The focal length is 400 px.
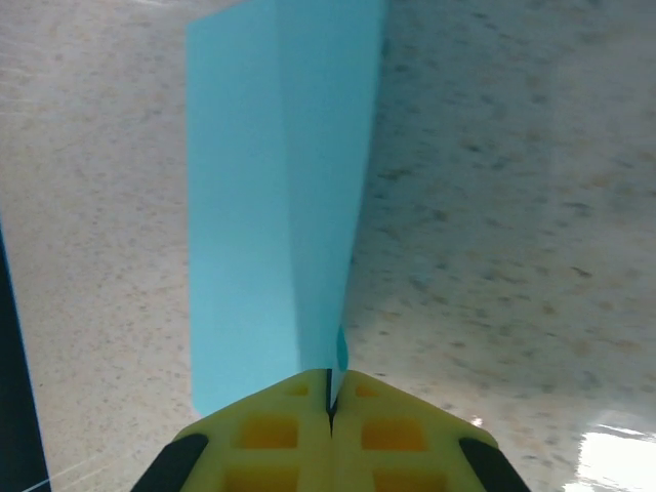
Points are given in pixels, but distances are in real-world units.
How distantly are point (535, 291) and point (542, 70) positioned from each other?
0.181ft

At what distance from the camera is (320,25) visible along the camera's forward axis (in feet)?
0.445

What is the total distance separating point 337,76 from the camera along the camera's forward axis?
13.4cm

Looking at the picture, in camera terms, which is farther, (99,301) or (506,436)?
(99,301)

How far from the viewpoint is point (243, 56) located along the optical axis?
0.160 m

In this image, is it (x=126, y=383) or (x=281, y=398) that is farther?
(x=126, y=383)

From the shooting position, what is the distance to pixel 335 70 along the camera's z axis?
0.134m

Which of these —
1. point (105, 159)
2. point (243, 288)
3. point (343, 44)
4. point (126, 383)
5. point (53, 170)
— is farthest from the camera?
point (53, 170)

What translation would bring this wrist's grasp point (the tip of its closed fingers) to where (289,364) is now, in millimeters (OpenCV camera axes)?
(-17, 15, 72)

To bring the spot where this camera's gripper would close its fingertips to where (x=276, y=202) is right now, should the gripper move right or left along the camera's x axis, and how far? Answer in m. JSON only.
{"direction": "left", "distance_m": 0.022}

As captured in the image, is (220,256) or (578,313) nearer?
(578,313)

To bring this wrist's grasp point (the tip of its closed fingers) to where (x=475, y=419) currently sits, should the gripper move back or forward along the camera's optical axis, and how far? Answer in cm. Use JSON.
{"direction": "forward", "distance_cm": 2.5}

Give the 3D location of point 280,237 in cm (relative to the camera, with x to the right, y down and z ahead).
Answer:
(-1.9, -0.3, 16.0)

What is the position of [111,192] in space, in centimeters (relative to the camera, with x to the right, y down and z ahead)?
(-13.5, -3.3, 24.6)

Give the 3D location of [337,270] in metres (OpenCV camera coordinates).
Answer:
(0.004, 0.009, 0.144)

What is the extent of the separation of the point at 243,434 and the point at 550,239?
8.4 centimetres

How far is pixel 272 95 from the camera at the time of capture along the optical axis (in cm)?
15.3

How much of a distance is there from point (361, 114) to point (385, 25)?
2.7cm

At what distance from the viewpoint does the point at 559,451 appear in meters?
0.104

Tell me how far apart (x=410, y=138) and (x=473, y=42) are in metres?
0.030

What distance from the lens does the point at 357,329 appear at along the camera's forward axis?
14.1 centimetres

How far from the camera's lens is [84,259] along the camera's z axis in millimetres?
285

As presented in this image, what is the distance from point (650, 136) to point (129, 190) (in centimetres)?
23.6

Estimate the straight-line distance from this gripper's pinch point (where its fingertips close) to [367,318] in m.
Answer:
0.047

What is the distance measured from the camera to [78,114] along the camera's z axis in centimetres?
26.2

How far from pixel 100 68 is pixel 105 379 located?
8.37 inches

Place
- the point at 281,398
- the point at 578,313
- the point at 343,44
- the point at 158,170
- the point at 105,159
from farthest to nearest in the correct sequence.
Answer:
the point at 105,159, the point at 158,170, the point at 343,44, the point at 578,313, the point at 281,398
